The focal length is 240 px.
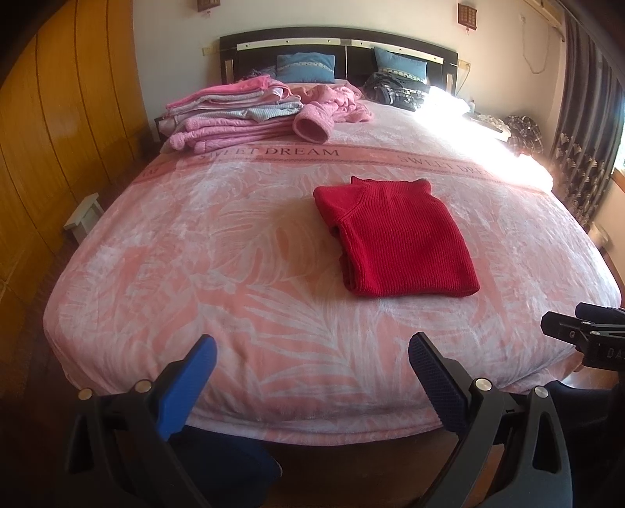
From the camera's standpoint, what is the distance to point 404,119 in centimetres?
93.6

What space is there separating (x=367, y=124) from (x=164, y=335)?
0.956 meters

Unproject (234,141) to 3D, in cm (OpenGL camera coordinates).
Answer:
(-23.9, 38.5, -64.5)

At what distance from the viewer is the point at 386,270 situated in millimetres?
307

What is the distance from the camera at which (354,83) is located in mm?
1397

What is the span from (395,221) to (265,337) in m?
0.245

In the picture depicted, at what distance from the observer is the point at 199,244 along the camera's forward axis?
1.207 feet

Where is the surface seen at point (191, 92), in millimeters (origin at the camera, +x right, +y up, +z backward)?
(-1040, 1504, -1472)

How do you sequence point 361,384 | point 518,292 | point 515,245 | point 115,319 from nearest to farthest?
point 361,384 → point 115,319 → point 518,292 → point 515,245

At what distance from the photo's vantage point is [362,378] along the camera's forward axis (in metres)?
0.237

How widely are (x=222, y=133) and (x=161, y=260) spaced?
478 millimetres

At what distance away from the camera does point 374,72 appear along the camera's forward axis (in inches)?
53.27

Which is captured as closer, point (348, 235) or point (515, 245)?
point (348, 235)

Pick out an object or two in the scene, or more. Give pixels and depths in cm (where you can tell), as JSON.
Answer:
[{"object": "bed", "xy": [273, 273], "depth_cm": 33.1}, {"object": "headboard", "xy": [335, 42]}]

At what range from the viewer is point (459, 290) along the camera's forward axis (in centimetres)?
29.4

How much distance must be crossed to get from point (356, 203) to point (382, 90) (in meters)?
1.291

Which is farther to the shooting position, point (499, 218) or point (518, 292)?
point (499, 218)

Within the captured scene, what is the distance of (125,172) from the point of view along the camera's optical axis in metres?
1.435
